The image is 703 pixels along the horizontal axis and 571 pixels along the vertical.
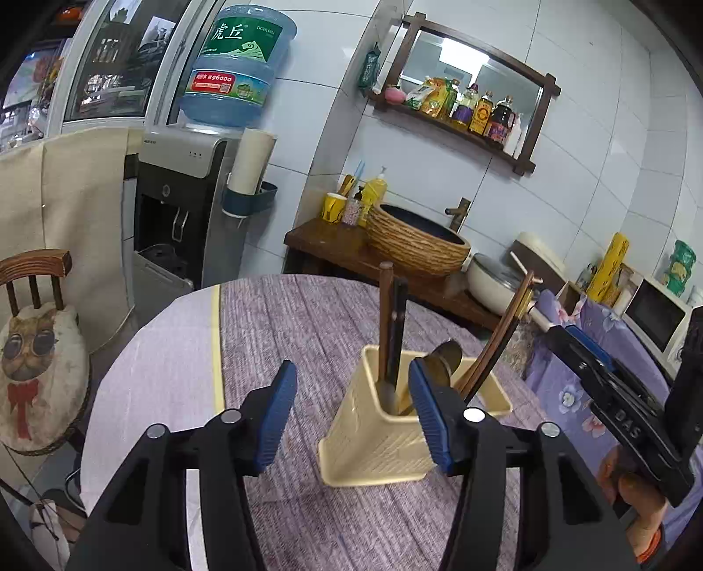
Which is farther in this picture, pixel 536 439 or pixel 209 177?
pixel 209 177

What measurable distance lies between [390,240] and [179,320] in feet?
2.073

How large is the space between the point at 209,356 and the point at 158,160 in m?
0.592

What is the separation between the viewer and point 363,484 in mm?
244

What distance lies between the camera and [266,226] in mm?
868

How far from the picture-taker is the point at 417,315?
625 millimetres

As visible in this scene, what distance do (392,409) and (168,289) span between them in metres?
0.796

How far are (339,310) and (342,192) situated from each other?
738mm

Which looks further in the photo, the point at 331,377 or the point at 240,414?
the point at 331,377

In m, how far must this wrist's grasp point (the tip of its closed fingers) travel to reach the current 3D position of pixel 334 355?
0.292

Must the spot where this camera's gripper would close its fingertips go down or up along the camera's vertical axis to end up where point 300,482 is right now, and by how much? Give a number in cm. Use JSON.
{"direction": "down", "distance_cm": 16.0}

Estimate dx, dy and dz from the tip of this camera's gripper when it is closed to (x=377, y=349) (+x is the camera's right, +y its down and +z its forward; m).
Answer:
(0.020, 0.009, 0.085)

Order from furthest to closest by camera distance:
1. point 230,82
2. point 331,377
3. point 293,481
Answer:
point 230,82
point 331,377
point 293,481

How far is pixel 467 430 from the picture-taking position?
70 mm

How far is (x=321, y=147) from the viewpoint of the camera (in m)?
0.765

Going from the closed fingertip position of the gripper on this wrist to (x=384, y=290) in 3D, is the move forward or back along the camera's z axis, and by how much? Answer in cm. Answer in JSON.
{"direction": "forward", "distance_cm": 2.5}

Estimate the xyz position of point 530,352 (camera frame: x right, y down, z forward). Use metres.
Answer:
(0.611, 0.194, 0.763)

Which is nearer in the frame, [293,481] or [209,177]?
[293,481]

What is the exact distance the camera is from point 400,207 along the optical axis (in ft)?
3.463

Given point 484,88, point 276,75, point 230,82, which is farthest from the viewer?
point 484,88

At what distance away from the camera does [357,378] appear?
21.0 cm

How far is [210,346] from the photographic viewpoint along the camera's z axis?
0.332 meters

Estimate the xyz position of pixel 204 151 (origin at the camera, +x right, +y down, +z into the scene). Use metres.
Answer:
(-0.349, -0.340, 0.500)

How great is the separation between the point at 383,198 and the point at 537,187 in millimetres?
737

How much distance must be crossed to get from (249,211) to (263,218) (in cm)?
20.7

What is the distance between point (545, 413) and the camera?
1.465 ft

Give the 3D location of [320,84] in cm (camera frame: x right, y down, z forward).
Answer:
(-9.8, -63.8, 62.9)
